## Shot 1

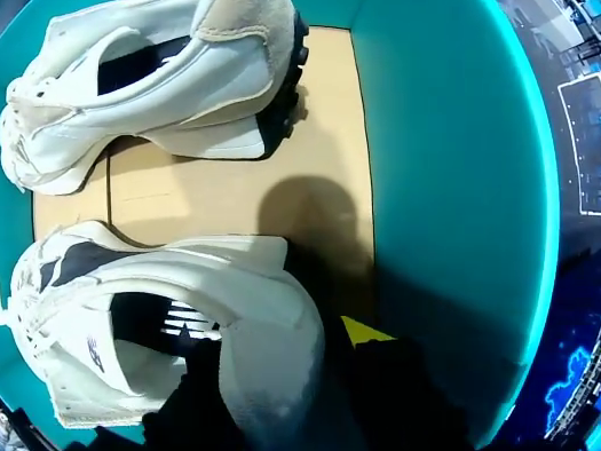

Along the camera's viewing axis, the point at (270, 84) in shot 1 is 3.8 inches out.
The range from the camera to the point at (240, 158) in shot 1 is 6.3 inches.
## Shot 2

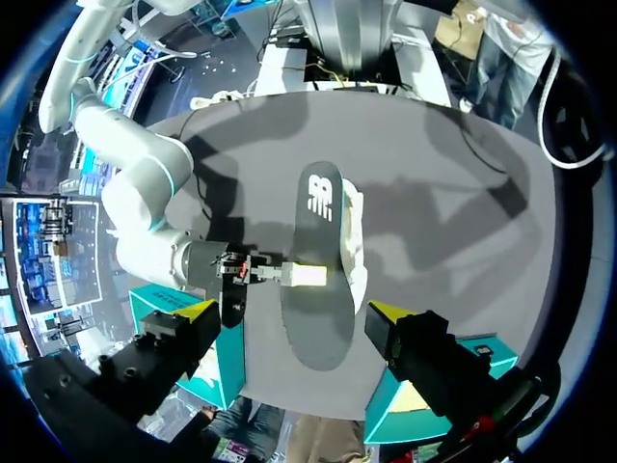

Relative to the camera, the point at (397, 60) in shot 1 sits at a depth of 4.1 inches.
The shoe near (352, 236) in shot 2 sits 13.9 inches from the camera.
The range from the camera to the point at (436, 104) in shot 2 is 14.7 inches.
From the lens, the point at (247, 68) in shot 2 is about 51.9 inches away.
